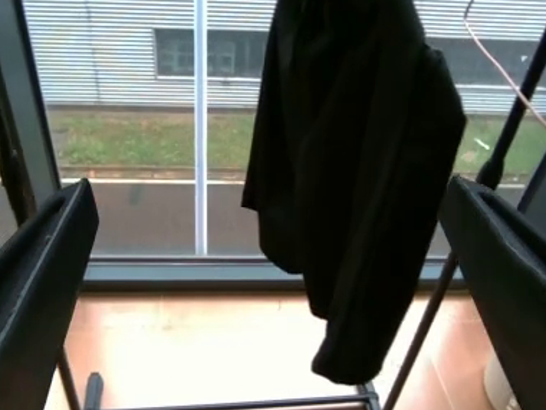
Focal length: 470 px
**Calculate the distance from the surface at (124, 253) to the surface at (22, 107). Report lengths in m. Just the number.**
0.6

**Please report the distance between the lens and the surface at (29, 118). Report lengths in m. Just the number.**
1.0

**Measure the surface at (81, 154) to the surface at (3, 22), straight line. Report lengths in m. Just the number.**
0.4

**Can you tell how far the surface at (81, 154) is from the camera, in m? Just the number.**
1.3

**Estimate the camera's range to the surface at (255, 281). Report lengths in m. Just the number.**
1.5

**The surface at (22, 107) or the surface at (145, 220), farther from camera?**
surface at (145, 220)

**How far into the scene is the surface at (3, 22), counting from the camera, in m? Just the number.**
0.9

